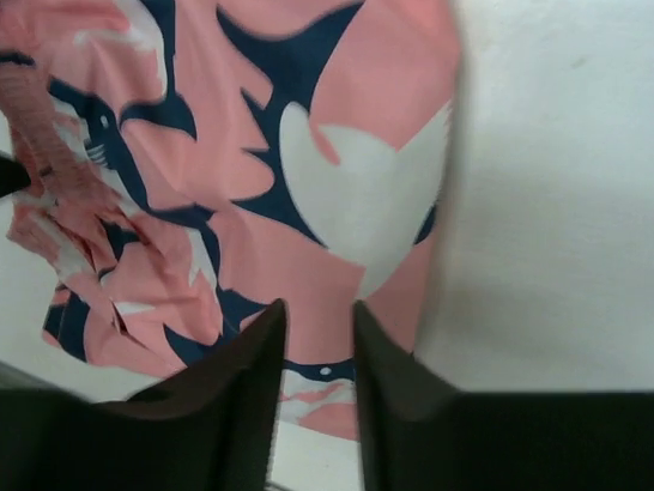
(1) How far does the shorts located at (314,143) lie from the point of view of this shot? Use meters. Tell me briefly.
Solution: The shorts located at (314,143) has a depth from the camera of 0.179m.
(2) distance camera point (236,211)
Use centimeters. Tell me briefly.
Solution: Looking through the camera, point (236,211) is about 20.0cm away.
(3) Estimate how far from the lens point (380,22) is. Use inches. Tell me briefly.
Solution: Along the camera's viewing axis, point (380,22) is 6.5in out.
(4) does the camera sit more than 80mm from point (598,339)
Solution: Yes
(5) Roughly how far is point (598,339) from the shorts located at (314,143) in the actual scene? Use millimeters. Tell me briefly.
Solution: The straight-line distance between point (598,339) and the shorts located at (314,143) is 154mm.
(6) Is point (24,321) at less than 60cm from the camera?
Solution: Yes
